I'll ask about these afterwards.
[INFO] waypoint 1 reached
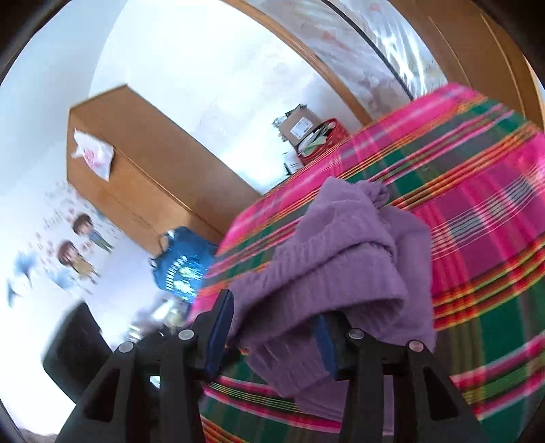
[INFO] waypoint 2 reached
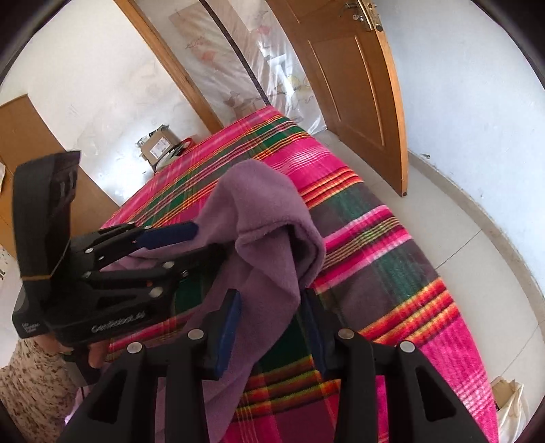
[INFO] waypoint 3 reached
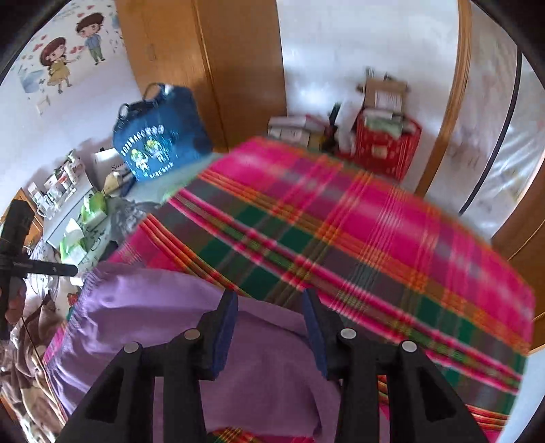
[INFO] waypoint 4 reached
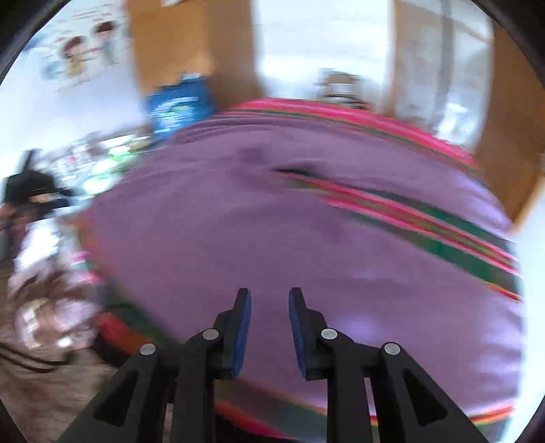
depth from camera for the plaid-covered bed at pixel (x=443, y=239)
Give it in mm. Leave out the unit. 196
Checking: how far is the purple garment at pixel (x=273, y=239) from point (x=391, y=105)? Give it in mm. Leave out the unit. 1442
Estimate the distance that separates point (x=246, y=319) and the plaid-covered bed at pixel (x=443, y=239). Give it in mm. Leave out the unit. 254
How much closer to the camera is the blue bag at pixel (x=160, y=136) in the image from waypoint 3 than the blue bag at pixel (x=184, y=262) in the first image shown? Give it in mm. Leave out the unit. 311
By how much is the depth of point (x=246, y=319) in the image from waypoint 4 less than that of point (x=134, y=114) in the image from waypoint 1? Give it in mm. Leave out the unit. 921
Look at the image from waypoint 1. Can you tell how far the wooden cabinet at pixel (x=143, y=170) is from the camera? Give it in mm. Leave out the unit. 979
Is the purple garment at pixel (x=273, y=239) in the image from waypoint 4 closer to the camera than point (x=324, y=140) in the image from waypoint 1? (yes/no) Yes
